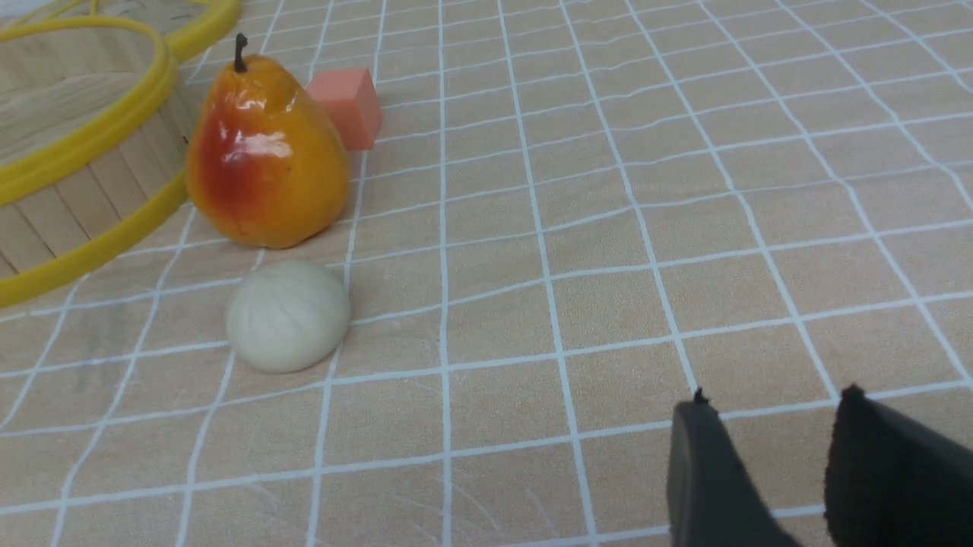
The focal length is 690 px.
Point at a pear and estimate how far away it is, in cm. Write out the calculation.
Pixel: (262, 153)
Edge pixels: (213, 225), (311, 95)
Span in pixels = sqrt((311 - 213)**2 + (225 - 95)**2) = 163 px
Actual span ~ 8.0 cm
Distance from the camera = focal length * actual span / span in pixels = 690 * 8.0 / 163 = 33.9 cm
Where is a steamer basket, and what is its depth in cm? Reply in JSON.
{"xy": [84, 153], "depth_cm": 34.9}
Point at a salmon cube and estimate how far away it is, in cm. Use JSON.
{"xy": [346, 107], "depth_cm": 40.5}
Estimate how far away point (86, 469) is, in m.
0.28
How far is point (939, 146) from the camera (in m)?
0.36
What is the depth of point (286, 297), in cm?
28.9
